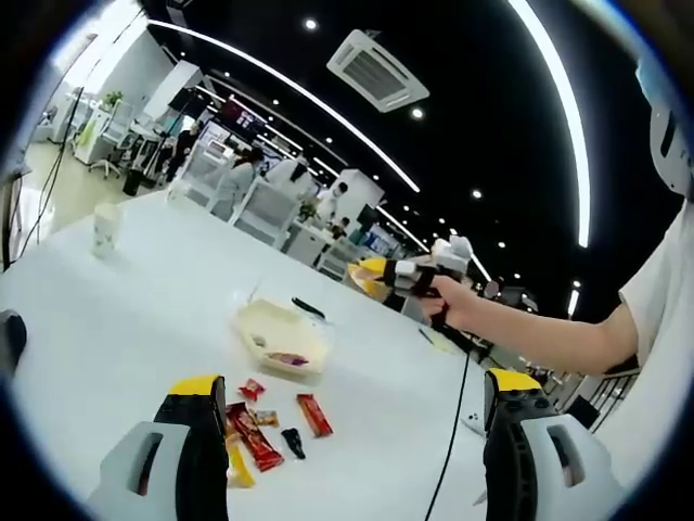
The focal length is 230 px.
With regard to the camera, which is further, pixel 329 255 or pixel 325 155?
pixel 325 155

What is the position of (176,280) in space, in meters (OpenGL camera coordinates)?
(-0.360, -0.025, -0.372)

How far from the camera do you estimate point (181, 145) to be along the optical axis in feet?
8.37

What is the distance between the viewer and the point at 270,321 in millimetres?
488

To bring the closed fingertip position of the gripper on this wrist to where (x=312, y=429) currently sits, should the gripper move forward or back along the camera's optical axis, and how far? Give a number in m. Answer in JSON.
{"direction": "forward", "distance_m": 0.159}

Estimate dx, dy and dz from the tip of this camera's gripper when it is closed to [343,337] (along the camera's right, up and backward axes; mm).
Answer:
(-22, -157, -554)

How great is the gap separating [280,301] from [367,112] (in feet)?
11.98

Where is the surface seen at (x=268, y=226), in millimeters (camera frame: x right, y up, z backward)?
(-698, 356, -1829)

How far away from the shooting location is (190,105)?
2130 mm

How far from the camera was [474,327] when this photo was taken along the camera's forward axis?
0.32 meters

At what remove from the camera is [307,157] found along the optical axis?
7.348 ft

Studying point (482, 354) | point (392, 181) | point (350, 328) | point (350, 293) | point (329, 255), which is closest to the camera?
point (350, 328)

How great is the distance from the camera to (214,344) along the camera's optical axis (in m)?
0.32

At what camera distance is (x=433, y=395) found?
2.069 ft

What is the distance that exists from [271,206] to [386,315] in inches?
49.20

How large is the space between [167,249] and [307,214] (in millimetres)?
2927

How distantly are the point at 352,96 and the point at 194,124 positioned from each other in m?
2.57

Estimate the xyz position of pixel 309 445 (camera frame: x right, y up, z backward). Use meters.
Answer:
(-0.059, -0.249, -0.250)

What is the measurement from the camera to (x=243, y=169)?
1.80 meters

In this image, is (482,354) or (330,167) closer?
(482,354)

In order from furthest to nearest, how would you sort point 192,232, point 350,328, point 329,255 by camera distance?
point 329,255 → point 350,328 → point 192,232

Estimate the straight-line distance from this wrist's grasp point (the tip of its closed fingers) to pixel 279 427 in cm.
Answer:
23.4

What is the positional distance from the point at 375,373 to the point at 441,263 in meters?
0.37

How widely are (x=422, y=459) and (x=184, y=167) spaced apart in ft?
7.67

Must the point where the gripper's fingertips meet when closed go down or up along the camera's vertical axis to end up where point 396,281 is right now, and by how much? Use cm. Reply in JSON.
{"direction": "up", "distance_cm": 2.9}

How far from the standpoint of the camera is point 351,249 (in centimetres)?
330.6

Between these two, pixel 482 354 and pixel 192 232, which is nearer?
pixel 192 232
